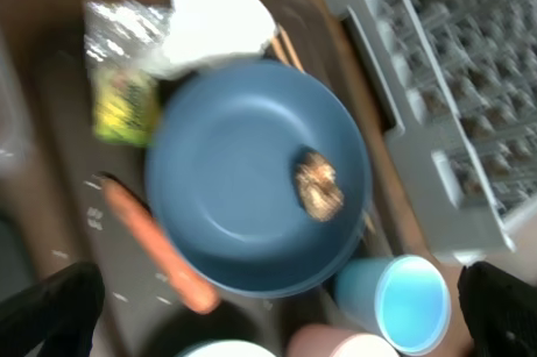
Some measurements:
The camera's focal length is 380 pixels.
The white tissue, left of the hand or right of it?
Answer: left
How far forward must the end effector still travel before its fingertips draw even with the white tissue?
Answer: 29.7 centimeters
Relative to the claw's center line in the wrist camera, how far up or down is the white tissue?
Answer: up 2.1 centimeters
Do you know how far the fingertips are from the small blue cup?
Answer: 26.1 centimeters
